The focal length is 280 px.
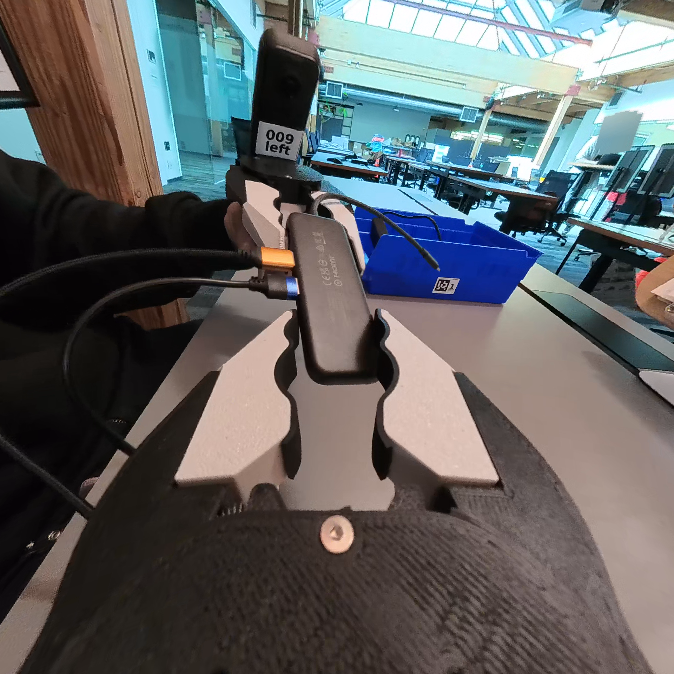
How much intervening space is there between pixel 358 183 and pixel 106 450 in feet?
5.62

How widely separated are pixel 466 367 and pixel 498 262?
0.22 m

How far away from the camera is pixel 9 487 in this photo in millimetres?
198

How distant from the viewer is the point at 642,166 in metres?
2.15

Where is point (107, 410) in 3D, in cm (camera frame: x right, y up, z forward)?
(-21.8, -7.0, 26.8)

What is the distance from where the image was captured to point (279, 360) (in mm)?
97

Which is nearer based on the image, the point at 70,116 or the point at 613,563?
the point at 613,563

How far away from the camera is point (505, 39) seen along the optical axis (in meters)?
4.95

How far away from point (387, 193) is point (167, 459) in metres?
1.60

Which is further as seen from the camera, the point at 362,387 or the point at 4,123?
the point at 4,123

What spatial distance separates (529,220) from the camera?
3299mm

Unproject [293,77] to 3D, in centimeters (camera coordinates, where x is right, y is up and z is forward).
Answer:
(-3.2, 19.4, 21.1)

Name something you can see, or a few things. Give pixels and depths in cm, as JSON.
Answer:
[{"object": "hub", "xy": [328, 302], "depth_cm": 14.5}, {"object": "orange collar", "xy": [277, 257], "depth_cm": 15.4}, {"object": "blue bin", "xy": [456, 270], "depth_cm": 46.5}, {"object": "blue collar", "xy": [290, 288], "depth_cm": 14.6}]

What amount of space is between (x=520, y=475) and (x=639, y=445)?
349 millimetres

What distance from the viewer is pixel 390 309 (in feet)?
1.47

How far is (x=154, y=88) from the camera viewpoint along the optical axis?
12.508 feet

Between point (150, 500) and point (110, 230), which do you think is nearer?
point (150, 500)

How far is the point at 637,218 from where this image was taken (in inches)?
130.20
